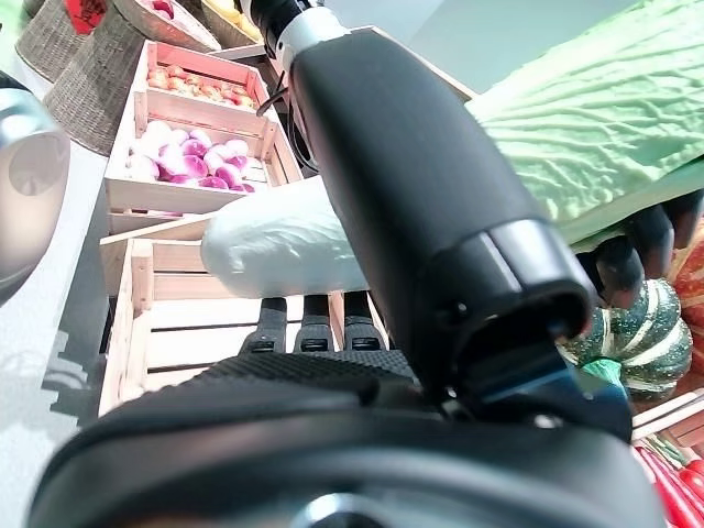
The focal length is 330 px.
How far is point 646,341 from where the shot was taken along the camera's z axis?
342 mm

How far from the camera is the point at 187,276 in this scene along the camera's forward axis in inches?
22.05

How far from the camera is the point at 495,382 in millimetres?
59

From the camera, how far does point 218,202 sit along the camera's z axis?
650 mm

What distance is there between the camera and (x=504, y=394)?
2.32 inches

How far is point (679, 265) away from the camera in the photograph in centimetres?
38.2

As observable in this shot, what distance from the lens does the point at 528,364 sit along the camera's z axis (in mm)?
58

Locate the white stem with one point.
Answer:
(275, 248)
